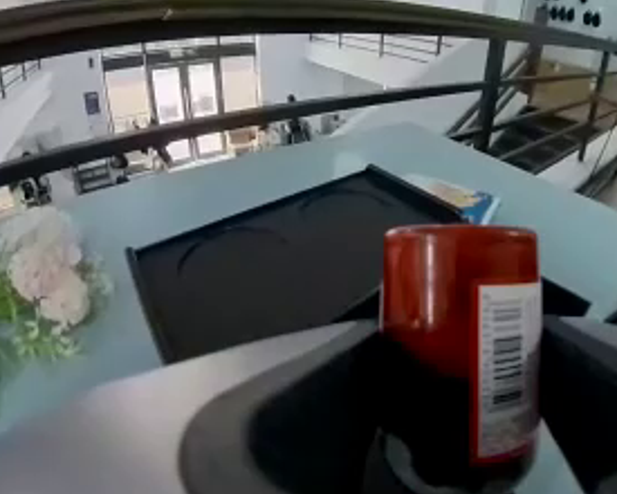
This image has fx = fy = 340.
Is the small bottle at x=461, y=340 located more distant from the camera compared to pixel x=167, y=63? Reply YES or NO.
NO

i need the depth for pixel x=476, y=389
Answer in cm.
7.6cm.

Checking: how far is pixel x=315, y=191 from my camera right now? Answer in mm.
337mm.

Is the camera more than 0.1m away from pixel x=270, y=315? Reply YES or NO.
YES

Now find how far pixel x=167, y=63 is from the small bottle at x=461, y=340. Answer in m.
Around 6.175m.

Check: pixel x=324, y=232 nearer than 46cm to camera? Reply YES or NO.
YES

